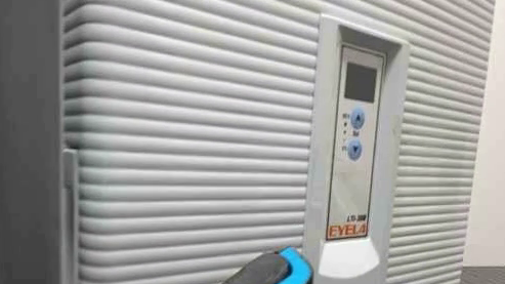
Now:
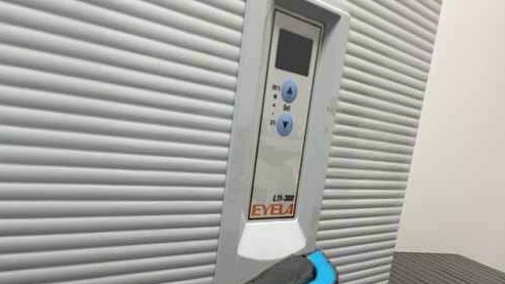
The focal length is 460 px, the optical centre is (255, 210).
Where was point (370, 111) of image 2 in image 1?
[432, 130]
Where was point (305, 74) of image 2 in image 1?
[371, 101]
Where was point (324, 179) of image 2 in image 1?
[392, 199]
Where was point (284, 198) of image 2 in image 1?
[357, 218]
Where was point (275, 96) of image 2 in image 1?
[345, 124]
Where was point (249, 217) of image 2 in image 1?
[327, 238]
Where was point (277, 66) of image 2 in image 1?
[346, 96]
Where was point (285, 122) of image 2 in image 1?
[355, 147]
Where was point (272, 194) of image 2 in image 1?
[347, 215]
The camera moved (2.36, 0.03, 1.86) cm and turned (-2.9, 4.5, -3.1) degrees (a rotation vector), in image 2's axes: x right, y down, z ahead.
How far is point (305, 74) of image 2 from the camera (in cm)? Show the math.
Same point in image 1: (371, 101)
Lens distortion: small
Corrected for the turn = (371, 101) rotated by (2.9, -4.5, 3.1) degrees = (341, 84)
Disparity in x = 341 - 305 = 36 px
Pixels from centre = 341 - 255 = 86 px
Depth = (focal length * move right - pixels from centre * move ahead) / disparity = (460 * 2.36 - 86 * 1.86) / 36 = (1085.6 - 159.96) / 36 = 925.64 / 36 = 25.7 cm
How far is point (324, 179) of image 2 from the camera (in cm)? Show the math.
Same point in image 1: (392, 199)
Lens distortion: small
Corrected for the turn = (392, 199) rotated by (2.9, -4.5, 3.1) degrees = (355, 182)
Disparity in x = 355 - 324 = 31 px
Pixels from centre = 355 - 255 = 100 px
Depth = (focal length * move right - pixels from centre * move ahead) / disparity = (460 * 2.36 - 100 * 1.86) / 31 = (1085.6 - 186) / 31 = 899.6 / 31 = 29.0 cm
